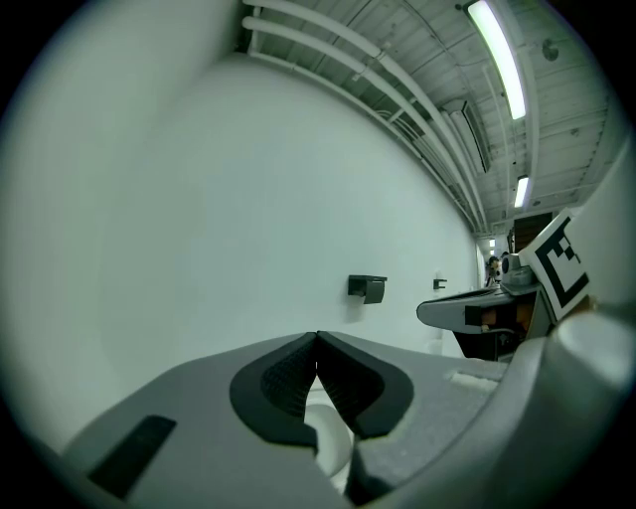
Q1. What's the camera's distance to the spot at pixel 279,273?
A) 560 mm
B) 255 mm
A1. A) 560 mm

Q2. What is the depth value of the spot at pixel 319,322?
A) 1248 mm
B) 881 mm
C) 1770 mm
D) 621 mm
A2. D) 621 mm

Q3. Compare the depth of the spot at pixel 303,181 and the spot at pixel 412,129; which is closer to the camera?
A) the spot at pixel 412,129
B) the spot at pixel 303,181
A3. B) the spot at pixel 303,181

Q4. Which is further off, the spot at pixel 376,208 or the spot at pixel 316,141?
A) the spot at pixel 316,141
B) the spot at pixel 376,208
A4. B) the spot at pixel 376,208

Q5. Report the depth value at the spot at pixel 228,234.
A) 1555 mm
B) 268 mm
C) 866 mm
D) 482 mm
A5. D) 482 mm

